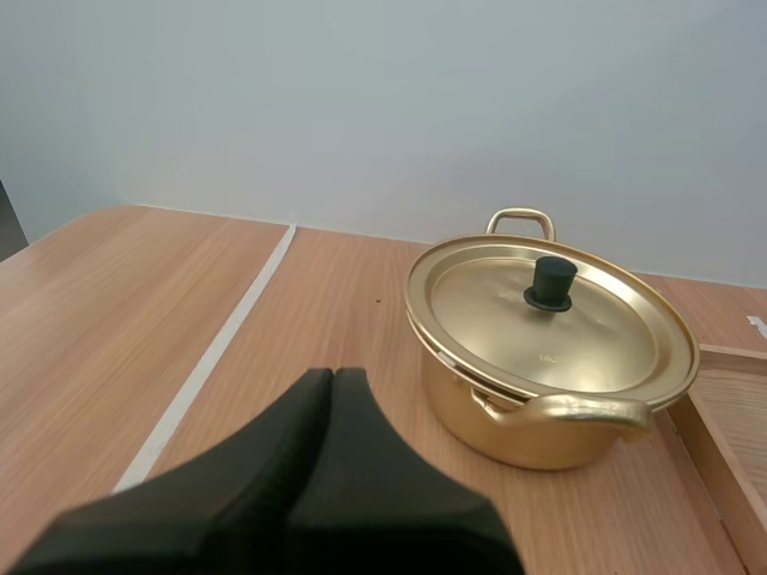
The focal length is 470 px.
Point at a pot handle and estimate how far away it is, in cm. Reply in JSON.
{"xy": [629, 416], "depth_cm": 18.8}
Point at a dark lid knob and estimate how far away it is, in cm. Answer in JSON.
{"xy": [555, 272], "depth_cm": 26.3}
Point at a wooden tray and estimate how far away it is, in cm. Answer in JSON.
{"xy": [720, 418], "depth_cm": 30.4}
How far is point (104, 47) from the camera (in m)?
0.416
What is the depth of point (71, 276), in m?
0.386
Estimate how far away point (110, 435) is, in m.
0.260
